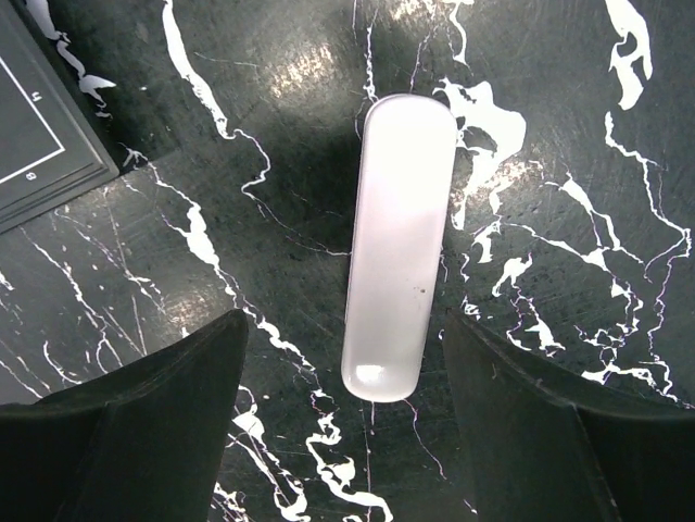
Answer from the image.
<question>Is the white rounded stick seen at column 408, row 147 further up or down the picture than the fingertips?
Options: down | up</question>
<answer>up</answer>
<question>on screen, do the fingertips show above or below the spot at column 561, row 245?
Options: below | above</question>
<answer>below</answer>
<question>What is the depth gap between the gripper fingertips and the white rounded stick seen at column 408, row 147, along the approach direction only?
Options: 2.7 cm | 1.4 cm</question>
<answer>2.7 cm</answer>
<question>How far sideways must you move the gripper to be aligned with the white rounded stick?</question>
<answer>2.0 cm to the right.</answer>
